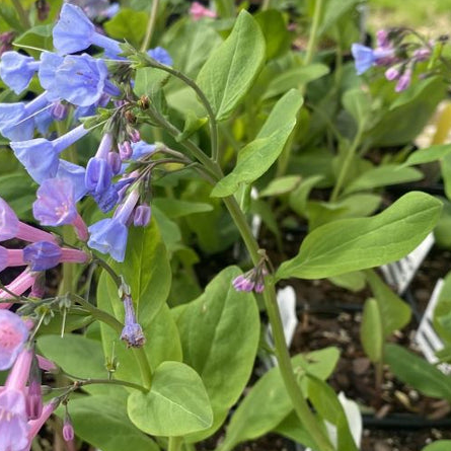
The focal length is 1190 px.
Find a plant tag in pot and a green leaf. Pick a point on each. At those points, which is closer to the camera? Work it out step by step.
Plant tag in pot: at (430, 333), depth: about 73.7 cm
Green leaf: at (365, 240), depth: about 49.6 cm
Depths: 49.6 < 73.7
Closer: green leaf
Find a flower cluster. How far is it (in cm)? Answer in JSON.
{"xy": [80, 101], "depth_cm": 44.5}
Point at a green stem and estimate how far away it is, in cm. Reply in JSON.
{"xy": [274, 318], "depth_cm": 52.3}
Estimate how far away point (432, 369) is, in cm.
66.4
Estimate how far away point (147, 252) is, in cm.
49.3
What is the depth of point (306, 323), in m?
0.785
